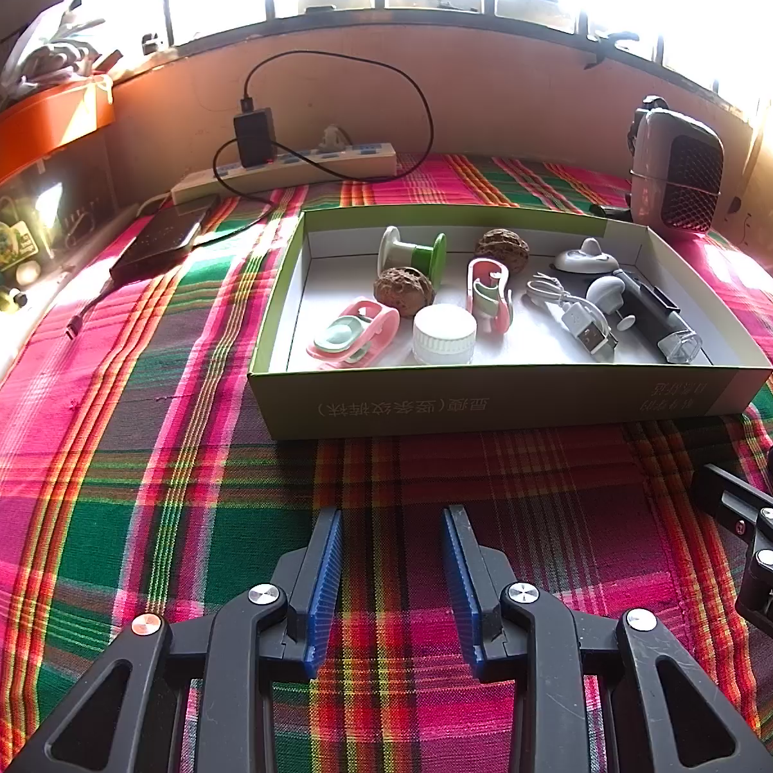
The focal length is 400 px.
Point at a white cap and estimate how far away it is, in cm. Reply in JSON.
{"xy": [442, 328], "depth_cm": 15.9}
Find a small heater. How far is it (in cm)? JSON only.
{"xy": [678, 157], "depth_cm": 22.2}
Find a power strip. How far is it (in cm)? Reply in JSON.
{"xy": [364, 159], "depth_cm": 34.9}
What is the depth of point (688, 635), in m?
0.093
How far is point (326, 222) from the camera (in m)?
0.218
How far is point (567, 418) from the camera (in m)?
0.144
